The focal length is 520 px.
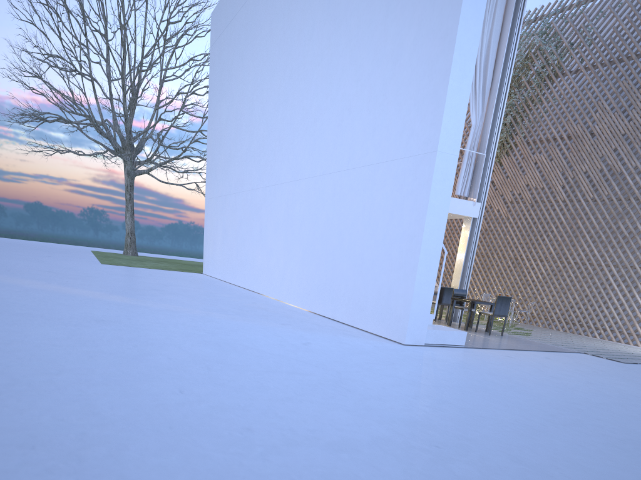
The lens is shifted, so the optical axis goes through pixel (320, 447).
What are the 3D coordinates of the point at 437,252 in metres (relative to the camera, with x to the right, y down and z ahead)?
(0.90, -1.50, 3.96)

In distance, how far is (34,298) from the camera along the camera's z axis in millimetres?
4290

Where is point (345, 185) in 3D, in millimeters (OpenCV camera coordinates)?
(236, -2500, 4916)

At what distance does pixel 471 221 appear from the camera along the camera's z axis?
6.13 metres

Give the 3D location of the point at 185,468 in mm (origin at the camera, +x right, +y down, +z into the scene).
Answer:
(-374, 60, 1427)

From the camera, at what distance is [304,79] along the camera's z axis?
5642 millimetres

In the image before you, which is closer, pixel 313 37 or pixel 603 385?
pixel 603 385

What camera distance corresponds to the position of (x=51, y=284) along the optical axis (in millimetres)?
5423

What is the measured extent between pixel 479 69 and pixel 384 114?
228 centimetres

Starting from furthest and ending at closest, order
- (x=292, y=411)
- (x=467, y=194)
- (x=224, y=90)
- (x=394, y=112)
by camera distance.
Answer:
(x=224, y=90)
(x=467, y=194)
(x=394, y=112)
(x=292, y=411)

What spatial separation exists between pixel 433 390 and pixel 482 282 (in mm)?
6376

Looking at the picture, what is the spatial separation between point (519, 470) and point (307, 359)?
172 cm

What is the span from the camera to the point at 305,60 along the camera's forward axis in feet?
18.4

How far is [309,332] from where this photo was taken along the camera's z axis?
13.8 ft

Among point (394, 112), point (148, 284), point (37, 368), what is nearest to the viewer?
point (37, 368)

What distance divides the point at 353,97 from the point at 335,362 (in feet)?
10.2

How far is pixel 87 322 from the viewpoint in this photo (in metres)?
3.47

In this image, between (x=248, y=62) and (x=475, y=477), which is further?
(x=248, y=62)

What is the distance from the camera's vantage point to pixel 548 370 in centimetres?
379

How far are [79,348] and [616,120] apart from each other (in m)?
7.03

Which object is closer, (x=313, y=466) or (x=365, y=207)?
(x=313, y=466)

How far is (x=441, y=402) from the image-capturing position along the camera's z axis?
248 cm

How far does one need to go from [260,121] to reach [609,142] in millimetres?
4489
